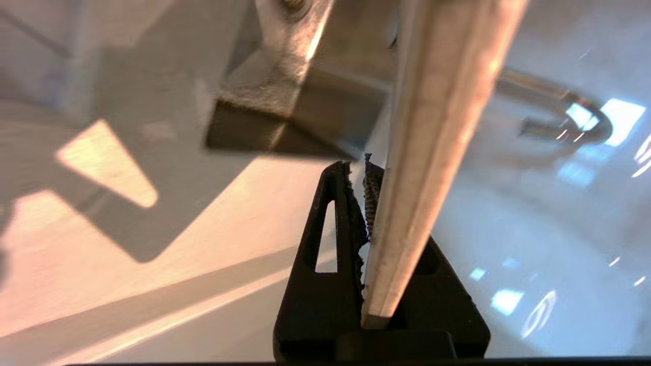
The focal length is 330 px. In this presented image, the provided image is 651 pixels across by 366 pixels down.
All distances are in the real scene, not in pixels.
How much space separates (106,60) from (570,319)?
774mm

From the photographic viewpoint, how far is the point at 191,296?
1.237 feet

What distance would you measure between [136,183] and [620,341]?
2.542 ft

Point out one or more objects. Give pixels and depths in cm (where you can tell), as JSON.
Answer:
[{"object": "faucet", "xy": [542, 90], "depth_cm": 56.5}, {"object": "cutting board", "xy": [437, 127]}, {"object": "pale desk", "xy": [152, 284], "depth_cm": 35.4}]

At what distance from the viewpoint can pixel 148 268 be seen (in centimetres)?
34.0

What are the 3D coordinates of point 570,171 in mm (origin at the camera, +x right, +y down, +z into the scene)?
(450, -24, 602)

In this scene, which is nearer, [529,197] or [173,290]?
[173,290]

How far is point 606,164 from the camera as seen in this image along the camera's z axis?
0.580m

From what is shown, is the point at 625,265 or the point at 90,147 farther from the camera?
the point at 625,265

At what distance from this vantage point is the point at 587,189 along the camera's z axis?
590mm

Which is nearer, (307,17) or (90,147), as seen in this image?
(90,147)

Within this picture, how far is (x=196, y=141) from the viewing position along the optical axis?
31.5cm

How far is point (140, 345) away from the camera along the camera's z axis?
0.308m

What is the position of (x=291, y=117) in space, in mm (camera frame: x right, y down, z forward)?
(-77, -145, 714)

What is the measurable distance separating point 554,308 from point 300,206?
50.8 cm

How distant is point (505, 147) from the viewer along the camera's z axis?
0.645m

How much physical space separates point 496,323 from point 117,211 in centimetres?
67.4

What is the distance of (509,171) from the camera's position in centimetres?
64.2
